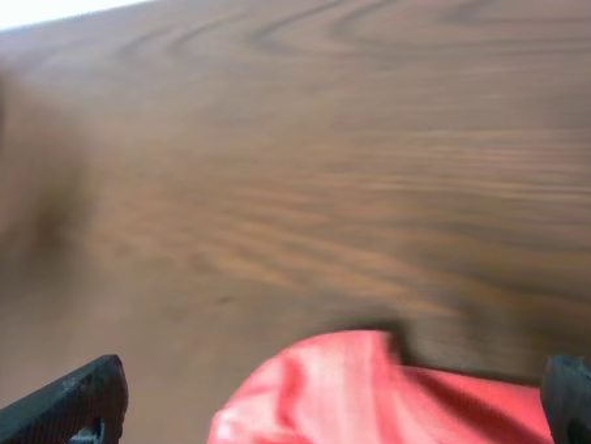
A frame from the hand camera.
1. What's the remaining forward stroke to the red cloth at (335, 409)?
0.083 meters ahead.
